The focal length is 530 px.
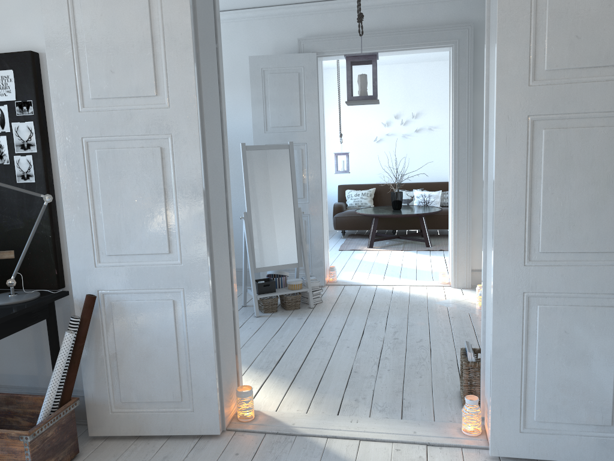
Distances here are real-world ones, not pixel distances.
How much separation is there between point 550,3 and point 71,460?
2.84 meters

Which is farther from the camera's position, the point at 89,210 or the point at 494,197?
the point at 89,210

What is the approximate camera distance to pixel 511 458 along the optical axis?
2367 mm

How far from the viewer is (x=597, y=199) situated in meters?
2.10

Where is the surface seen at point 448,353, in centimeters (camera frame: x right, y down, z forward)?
(97, 77, 362)

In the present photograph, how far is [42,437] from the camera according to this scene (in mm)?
2289

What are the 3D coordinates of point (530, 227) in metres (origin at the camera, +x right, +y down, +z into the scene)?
(0.91, -0.05, 2.17)

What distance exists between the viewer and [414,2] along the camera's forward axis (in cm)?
498

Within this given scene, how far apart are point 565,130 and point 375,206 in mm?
6490

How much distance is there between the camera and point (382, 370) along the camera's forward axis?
133 inches

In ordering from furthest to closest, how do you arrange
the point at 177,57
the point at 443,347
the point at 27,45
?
the point at 443,347 > the point at 27,45 > the point at 177,57

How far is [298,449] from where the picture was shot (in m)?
2.51

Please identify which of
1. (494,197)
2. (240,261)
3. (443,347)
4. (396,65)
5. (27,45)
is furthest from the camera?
(396,65)

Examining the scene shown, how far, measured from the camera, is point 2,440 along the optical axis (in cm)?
224

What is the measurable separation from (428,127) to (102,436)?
7.54 meters

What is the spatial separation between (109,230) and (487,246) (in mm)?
1768

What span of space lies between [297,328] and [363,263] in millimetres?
2567

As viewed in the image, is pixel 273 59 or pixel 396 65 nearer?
pixel 273 59

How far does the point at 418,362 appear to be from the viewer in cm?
348

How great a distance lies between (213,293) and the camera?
2597 mm

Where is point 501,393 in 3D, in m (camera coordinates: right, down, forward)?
(0.84, 0.66, 2.30)

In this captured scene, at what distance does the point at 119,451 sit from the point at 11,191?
1.39 m

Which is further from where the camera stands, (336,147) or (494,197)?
(336,147)
